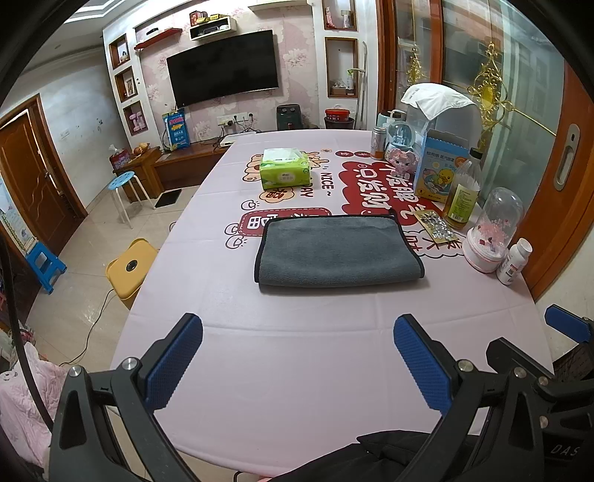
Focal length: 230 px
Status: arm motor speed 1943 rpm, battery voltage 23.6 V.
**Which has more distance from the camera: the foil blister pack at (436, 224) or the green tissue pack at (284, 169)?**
the green tissue pack

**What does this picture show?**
A wide-angle view of a living room shows a table with a pale printed tablecloth, a folded cloth, a tissue pack and some bottles, with gripper jaws in front and a TV on the far wall.

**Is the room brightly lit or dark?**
Brightly lit.

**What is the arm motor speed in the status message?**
1943 rpm.

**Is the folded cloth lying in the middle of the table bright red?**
No, it's grey with dark edges.

